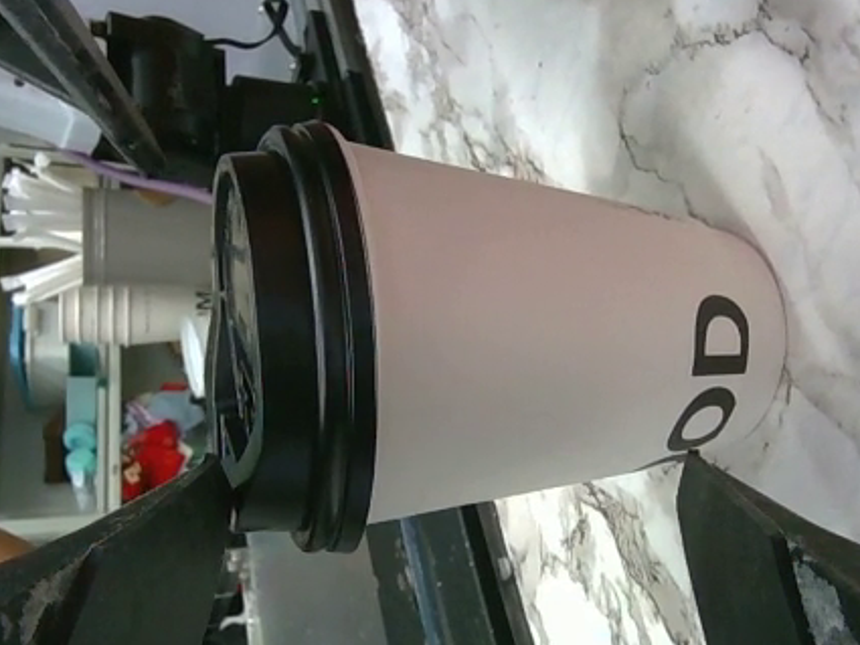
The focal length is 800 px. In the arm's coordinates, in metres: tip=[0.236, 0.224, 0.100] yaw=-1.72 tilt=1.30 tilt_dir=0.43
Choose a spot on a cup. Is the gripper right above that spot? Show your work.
Cup: pixel (442, 334)
Where the gripper would land: (453, 483)
Gap right in the picture ~ 0.009 m
Gap up in the picture ~ 0.027 m
Picture right, in the arm's axes = (cos(yaw), sin(yaw)) = (cos(-1.72), sin(-1.72)) = (-0.149, -0.989)
Picture up, in the arm's axes = (-sin(yaw), cos(yaw)) = (0.989, -0.149)
Move = gap right * picture right + gap up * picture up = 0.009 * (-0.149, -0.989) + 0.027 * (0.989, -0.149) = (0.025, -0.013) m
New position = tip + move = (0.236, 0.224) + (0.025, -0.013) = (0.261, 0.211) m
Length of the move = sqrt(0.025**2 + (-0.013)**2) = 0.028 m
Lined up (within 0.02 m)? 0.028 >= 0.02, so no
